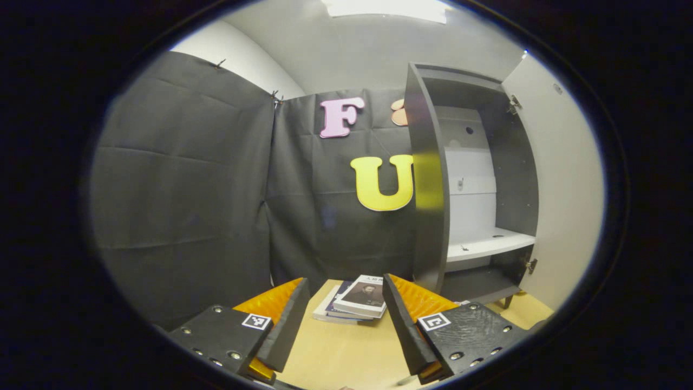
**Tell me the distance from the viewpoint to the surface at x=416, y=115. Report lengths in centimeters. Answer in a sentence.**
Looking through the camera, the surface at x=416, y=115 is about 26.7 cm away.

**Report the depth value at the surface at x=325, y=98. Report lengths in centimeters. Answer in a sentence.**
From the lens, the surface at x=325, y=98 is about 56.6 cm away.

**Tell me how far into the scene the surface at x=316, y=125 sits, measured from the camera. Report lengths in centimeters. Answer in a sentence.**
Measured from the camera, the surface at x=316, y=125 is 55.1 cm away.

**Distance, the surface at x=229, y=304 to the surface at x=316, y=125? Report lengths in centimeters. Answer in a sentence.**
The actual distance between the surface at x=229, y=304 and the surface at x=316, y=125 is close to 70.0 cm.

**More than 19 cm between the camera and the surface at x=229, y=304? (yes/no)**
Yes.

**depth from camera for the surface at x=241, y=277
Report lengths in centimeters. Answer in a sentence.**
Seen from the camera, the surface at x=241, y=277 lies at a depth of 37.1 cm.

